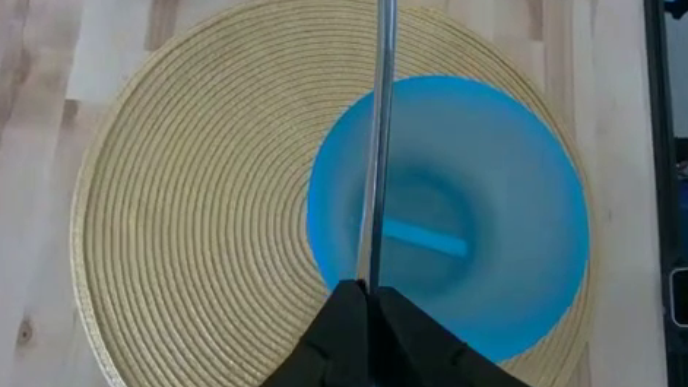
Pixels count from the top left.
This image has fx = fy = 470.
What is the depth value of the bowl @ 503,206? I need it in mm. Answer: 331
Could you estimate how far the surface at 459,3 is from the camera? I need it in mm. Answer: 392
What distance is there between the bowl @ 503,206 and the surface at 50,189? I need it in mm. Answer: 301
